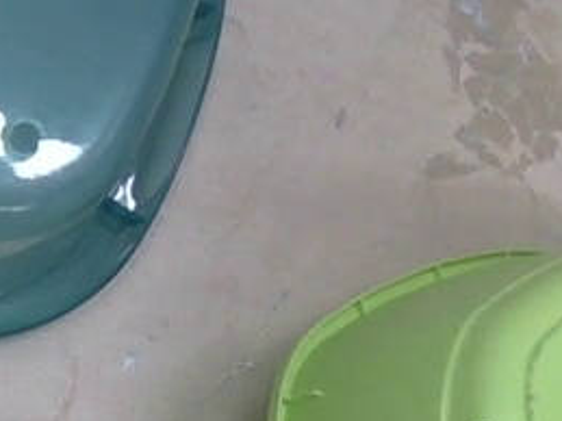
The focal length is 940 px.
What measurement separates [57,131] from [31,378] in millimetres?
113

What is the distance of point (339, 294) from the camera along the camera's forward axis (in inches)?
17.02

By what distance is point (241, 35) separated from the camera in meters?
0.433

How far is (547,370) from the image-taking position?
0.977 ft

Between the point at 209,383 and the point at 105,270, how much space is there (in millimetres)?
66

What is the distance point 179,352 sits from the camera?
38.9 centimetres

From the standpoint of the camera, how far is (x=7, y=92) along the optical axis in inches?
11.48

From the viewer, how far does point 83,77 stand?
0.303 metres

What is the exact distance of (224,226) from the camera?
410 mm

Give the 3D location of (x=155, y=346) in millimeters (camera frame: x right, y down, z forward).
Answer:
(-53, 57, 384)

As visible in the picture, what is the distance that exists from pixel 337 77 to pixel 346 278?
97mm

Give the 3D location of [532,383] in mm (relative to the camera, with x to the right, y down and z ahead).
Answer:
(78, 54, 291)

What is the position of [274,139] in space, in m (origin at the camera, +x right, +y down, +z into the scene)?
(-0.004, -0.031, 0.431)

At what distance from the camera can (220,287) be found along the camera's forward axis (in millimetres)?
404

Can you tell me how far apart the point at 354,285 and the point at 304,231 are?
0.116 ft

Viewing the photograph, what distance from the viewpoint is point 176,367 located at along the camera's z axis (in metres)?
0.387
